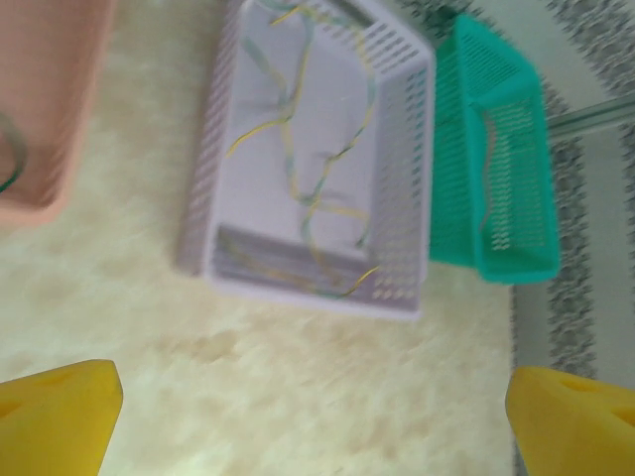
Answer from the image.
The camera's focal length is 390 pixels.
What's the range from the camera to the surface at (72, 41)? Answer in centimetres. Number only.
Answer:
30.3
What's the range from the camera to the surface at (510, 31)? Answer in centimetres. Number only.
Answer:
57.0
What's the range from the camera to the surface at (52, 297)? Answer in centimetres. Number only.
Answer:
28.0
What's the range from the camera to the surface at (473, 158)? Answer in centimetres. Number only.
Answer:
47.3
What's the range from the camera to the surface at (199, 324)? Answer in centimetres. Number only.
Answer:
34.8
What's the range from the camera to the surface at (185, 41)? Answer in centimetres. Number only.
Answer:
36.7
